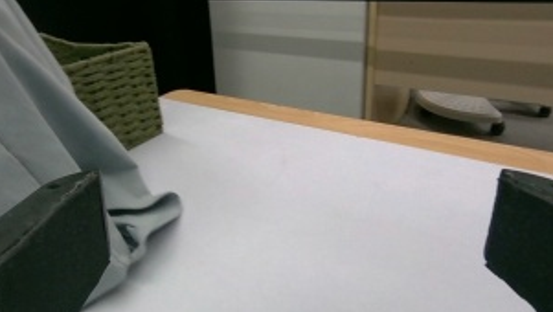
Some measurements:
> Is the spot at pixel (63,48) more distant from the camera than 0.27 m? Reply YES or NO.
YES
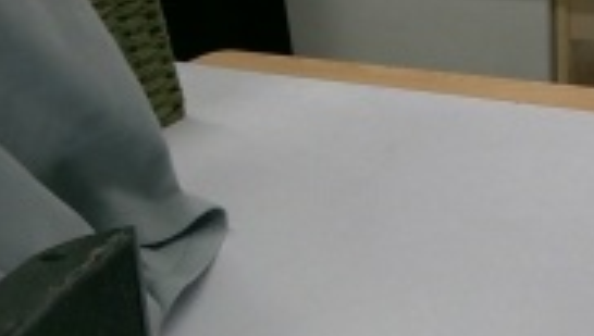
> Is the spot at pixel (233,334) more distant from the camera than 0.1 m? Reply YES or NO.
YES
